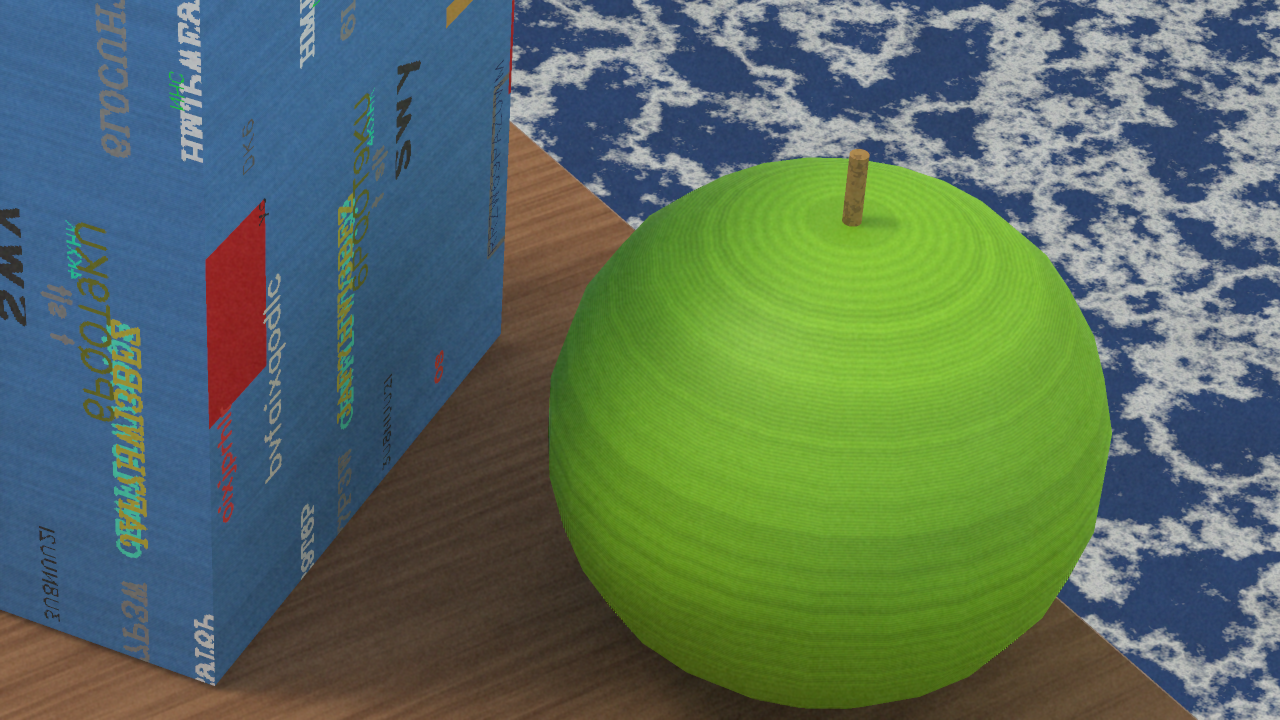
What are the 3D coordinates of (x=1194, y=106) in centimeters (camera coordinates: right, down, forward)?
(36.0, -16.5, 226.4)

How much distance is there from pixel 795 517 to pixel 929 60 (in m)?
1.882

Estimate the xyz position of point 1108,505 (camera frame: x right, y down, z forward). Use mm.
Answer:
(260, 81, 1934)

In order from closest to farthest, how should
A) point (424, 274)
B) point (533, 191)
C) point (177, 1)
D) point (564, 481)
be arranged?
point (177, 1), point (564, 481), point (424, 274), point (533, 191)

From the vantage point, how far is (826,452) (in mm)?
426

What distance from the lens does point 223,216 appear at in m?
0.425

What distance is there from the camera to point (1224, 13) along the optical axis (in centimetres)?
235.9

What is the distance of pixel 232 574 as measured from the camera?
461 mm

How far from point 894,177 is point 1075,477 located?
0.046 metres

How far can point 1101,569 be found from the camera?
1.890m

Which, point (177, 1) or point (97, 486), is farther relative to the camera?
point (97, 486)

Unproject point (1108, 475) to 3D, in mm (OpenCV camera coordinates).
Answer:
(263, 65, 1955)

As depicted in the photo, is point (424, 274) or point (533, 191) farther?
point (533, 191)

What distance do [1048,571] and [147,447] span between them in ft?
0.382

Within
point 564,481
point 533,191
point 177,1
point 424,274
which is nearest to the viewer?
point 177,1

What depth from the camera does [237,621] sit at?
0.467 meters

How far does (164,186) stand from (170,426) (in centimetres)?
3.7

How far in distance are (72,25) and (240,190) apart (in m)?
0.030

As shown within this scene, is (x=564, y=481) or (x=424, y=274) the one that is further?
(x=424, y=274)

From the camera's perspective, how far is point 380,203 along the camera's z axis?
47.1cm

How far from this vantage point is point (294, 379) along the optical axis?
46.1cm

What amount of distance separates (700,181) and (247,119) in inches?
68.66

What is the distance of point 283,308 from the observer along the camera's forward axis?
0.450 meters
